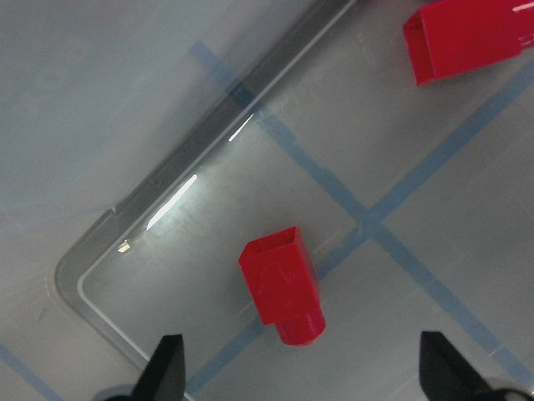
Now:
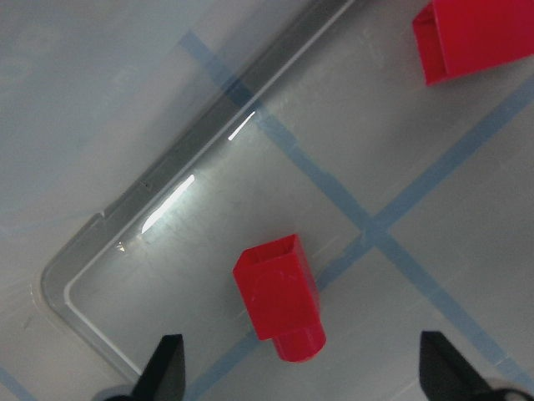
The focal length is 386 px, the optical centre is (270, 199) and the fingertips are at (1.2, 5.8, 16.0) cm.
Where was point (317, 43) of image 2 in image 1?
[315, 47]
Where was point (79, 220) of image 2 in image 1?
[92, 215]
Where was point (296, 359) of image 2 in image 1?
[298, 343]
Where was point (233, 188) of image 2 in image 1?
[237, 184]
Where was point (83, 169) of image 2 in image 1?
[98, 167]
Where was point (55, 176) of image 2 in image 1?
[76, 174]
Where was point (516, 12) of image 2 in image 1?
[497, 19]
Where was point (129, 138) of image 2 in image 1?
[140, 138]
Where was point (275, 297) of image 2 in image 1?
[277, 283]
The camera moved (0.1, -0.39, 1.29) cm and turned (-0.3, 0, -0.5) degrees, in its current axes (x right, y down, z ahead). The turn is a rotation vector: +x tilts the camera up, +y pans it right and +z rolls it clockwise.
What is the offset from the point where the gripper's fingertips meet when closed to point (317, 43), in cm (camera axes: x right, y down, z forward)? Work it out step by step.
In image 1: (315, 47)
Lens distortion: small
With the camera's turn undone = (315, 47) rotated by (0.3, 0, 0.5) degrees = (316, 45)
Shift in y = 45 − 43 = 2 px, too small to triangulate
Depth ≈ 18.7 cm
Right of the camera = (x − centre x) × depth / focal length = (317 − 270) × 18.7 / 386 = 2.3 cm
Down from the camera = (y − centre y) × depth / focal length = (43 − 199) × 18.7 / 386 = -7.6 cm
Offset = (right, down, depth) − fingertips = (2.3, -7.6, 18.7) − (1.2, 5.8, 16.0) = (1.1, -13.4, 2.7) cm
Would the fingertips close on that exact spot? no
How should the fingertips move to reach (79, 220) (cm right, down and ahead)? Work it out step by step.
In image 1: (92, 215)
Lens distortion: small
With the camera's turn undone = (92, 215) rotated by (0.3, 0, 0.5) degrees = (92, 211)
Shift in x = 92 − 79 = 13 px
Pixels from centre = 92 − 270 = -178 px
Depth = (focal length × move right − pixels from centre × move ahead) / shift = (386 × 0.1 − (-178) × 1.29) / 13 = (38.6 − (-229.62)) / 13 = 268.22 / 13 = 20.6 cm
Right of the camera = (x − centre x) × depth / focal length = (79 − 270) × 20.6 / 386 = -10.2 cm
Down from the camera = (y − centre y) × depth / focal length = (220 − 199) × 20.6 / 386 = 1.1 cm
Offset = (right, down, depth) − fingertips = (-10.2, 1.1, 20.6) − (1.2, 5.8, 16.0) = (-11.4, -4.7, 4.6) cm
Would the fingertips close on that exact spot? no
